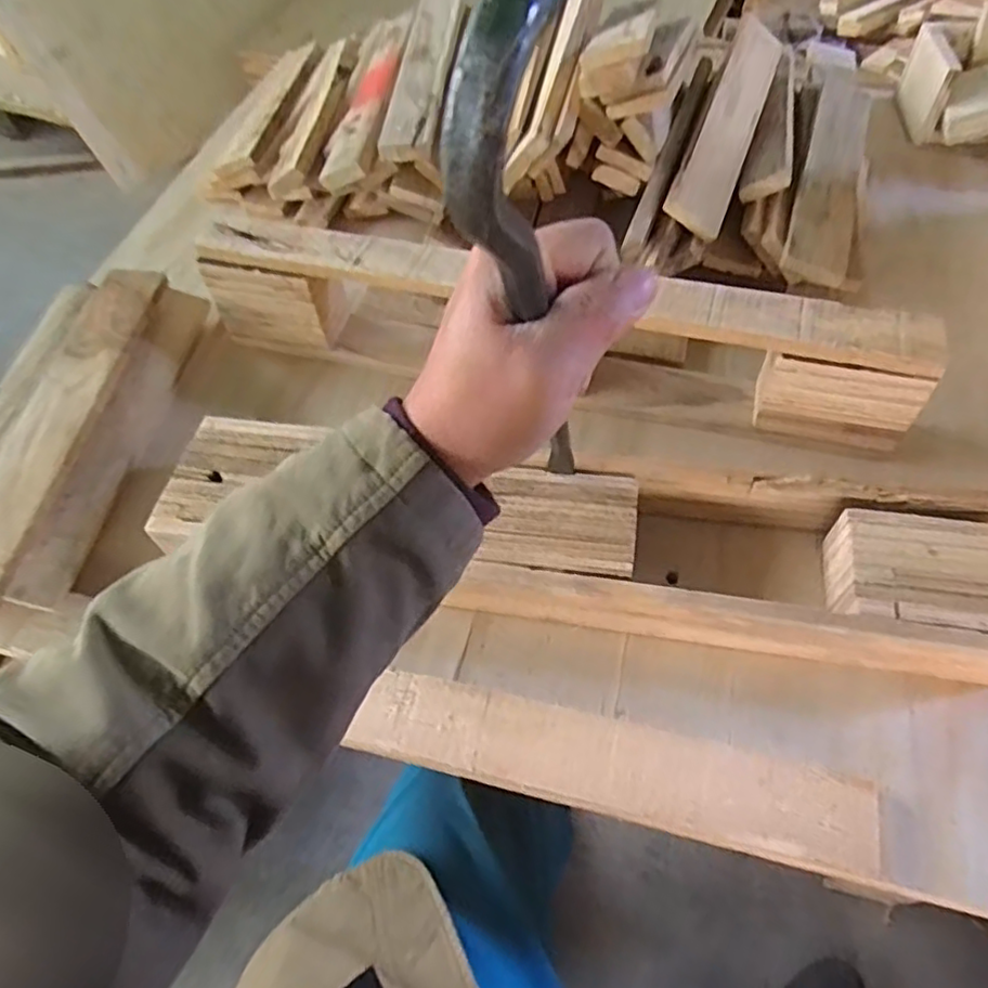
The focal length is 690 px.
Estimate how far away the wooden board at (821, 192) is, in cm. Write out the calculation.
Opposite edges: (856, 74), (810, 284)
Real size ≈ 23.8 cm
Size in pixels = √((856 − 810)² + (284 − 74)²) = 215 px
Depth = focal length × real size / size in pixels = 690 × 23.8 / 215 = 76.4 cm
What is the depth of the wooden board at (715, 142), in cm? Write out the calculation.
Opposite edges: (770, 31), (687, 229)
Real size ≈ 22.5 cm
Size in pixels = √((770 − 687)² + (229 − 31)²) = 215 px
Depth = focal length × real size / size in pixels = 690 × 22.5 / 215 = 72.2 cm
